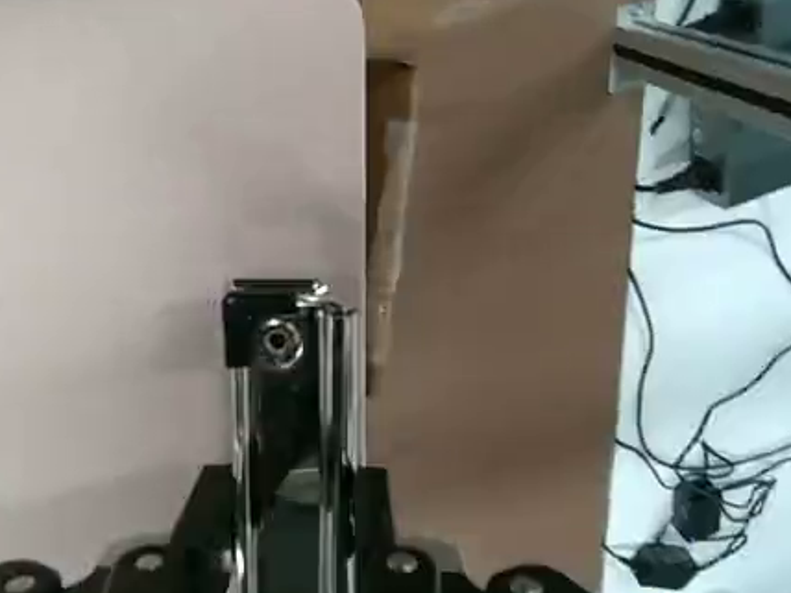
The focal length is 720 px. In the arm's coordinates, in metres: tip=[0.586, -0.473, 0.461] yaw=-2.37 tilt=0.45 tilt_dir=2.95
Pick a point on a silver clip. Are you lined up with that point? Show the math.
Silver clip: at (281, 457)
Where the gripper would land: (297, 504)
Error right in the picture ≈ -0.003 m
Error up in the picture ≈ 0.017 m
Picture right, in the arm's axes = (cos(yaw), sin(yaw)) = (cos(-2.37), sin(-2.37)) = (-0.717, -0.697)
Picture up, in the arm's axes = (-sin(yaw), cos(yaw)) = (0.697, -0.717)
Move = error right × picture right + error up × picture up = -0.003 × (-0.717, -0.697) + 0.017 × (0.697, -0.717) = (0.014, -0.010) m
New position = tip + move = (0.586, -0.473) + (0.014, -0.010) = (0.600, -0.483) m
Distance to move = √(0.014² + (-0.010)²) = 0.017 m
Lined up (within 0.02 m)? 0.017 < 0.02, so yes
